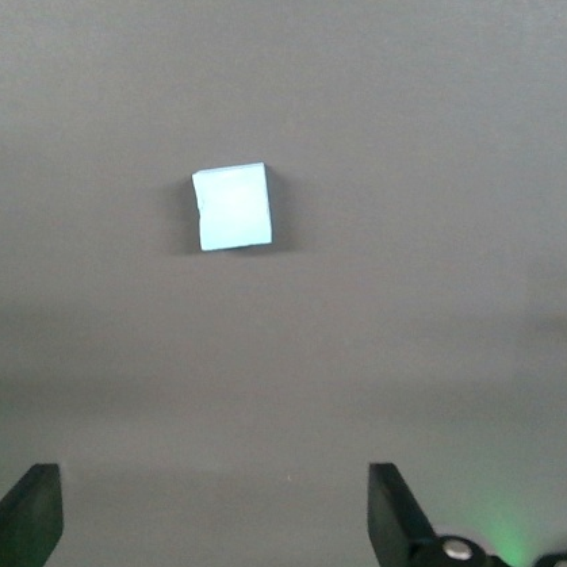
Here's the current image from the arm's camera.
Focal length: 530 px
Width across the blue block at (x=230, y=192), please.
That'd be about 5.7 cm.
Find the depth of the blue block at (x=230, y=192).
Its depth is about 42.0 cm.
